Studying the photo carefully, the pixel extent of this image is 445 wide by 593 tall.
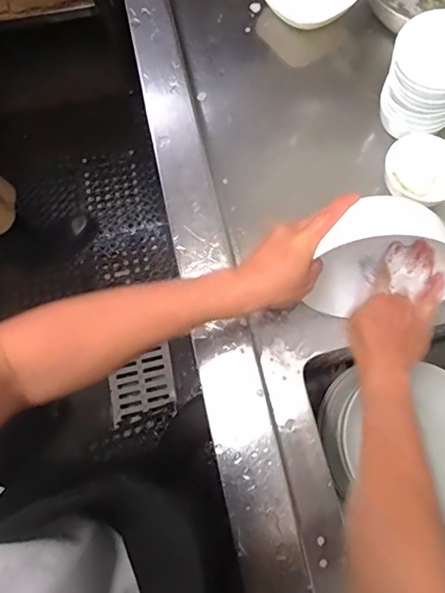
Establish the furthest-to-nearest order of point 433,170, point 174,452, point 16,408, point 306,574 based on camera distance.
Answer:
point 174,452 → point 433,170 → point 306,574 → point 16,408

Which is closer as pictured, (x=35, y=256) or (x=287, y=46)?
(x=287, y=46)

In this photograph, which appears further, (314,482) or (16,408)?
(314,482)

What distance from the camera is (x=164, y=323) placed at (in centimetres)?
44.0

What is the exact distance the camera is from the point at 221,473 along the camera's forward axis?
0.544 metres

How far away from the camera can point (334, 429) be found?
0.771 m

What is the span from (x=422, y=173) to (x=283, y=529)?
49.2 centimetres

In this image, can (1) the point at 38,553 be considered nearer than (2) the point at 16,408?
Yes

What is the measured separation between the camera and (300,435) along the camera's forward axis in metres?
0.573

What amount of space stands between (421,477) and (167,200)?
0.455 m

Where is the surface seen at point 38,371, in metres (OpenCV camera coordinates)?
(-0.150, 0.059, 0.389)

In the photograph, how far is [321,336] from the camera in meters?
0.600

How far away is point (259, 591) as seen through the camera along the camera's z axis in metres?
0.520

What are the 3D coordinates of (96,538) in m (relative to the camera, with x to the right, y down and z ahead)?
(-0.096, 0.185, 0.381)

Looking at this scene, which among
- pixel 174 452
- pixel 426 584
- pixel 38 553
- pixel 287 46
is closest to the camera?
pixel 38 553

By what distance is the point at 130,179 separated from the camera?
1.612m

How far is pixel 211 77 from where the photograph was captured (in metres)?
0.726

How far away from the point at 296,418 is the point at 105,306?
0.933 ft

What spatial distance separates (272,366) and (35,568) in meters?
0.351

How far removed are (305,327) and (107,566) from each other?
341 mm

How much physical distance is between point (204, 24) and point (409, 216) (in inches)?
20.52

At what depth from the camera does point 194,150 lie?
0.650 metres

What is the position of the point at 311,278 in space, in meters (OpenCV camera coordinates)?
(0.094, -0.020, 0.478)
